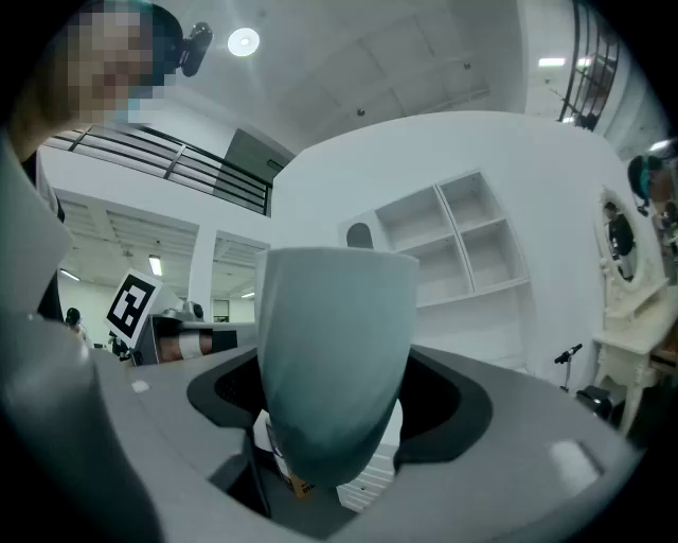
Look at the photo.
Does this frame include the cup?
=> Yes.
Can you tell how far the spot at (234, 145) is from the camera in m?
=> 2.46
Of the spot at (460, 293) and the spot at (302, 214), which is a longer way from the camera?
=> spot at (302, 214)
